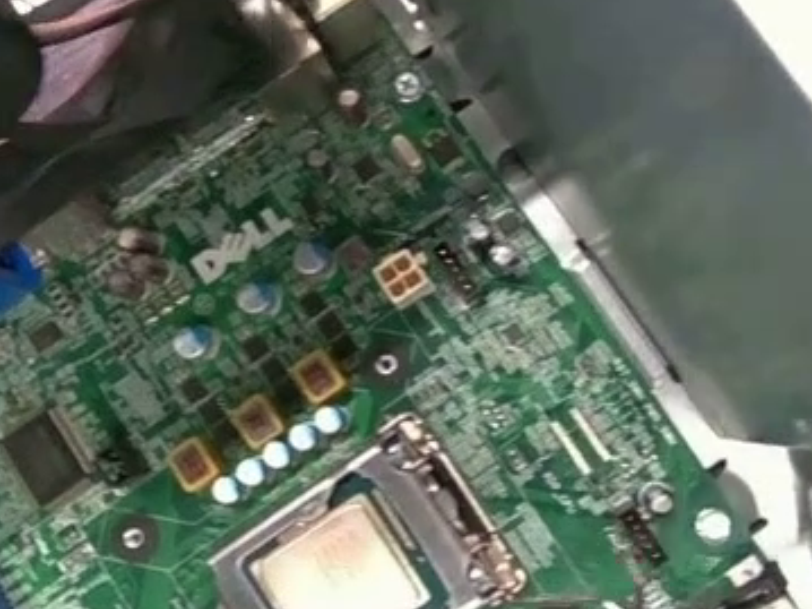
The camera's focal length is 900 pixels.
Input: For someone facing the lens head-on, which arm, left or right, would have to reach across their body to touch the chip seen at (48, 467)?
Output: left
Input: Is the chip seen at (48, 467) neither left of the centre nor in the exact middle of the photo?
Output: no
